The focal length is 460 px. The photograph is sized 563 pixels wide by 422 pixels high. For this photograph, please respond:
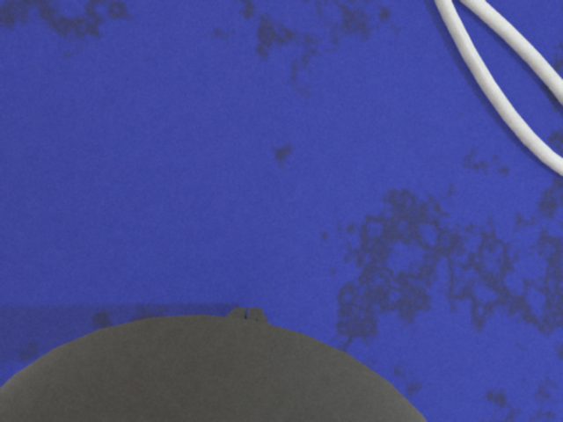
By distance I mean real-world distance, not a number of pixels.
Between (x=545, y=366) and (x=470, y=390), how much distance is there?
35mm

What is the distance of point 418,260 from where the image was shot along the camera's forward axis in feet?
0.565

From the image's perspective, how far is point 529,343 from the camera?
18.2 centimetres

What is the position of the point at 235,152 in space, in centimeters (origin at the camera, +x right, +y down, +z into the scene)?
(-1.6, -2.0, 15.8)

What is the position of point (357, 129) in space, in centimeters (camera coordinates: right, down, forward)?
(2.8, -3.0, 17.0)

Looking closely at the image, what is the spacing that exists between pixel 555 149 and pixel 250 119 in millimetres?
128

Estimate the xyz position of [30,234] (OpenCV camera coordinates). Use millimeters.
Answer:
(-77, 7, 141)

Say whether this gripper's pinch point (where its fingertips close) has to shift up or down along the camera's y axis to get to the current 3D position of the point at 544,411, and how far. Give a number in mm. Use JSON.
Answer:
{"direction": "down", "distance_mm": 45}

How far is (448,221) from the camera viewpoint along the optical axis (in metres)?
0.176

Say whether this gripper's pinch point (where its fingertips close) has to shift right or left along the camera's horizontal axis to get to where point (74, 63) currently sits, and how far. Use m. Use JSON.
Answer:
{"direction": "left", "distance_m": 0.055}

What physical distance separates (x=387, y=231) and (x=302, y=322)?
4.6 cm

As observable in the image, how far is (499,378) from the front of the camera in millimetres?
177

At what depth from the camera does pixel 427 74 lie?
0.584 feet

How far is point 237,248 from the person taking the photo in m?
0.156

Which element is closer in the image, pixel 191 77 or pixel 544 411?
pixel 191 77

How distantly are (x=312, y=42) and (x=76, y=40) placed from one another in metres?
0.080

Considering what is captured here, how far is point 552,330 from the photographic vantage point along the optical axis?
18.5 centimetres

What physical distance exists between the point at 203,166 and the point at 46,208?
50 mm

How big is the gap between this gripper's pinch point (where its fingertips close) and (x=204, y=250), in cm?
2.6

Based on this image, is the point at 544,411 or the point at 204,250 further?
the point at 544,411

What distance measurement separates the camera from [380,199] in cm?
17.0

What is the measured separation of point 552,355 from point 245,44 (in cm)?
16.9

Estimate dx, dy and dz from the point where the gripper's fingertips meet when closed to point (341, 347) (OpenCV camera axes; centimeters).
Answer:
(3.2, 1.4, 1.1)

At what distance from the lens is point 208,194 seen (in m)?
0.155

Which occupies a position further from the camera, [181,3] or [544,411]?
[544,411]
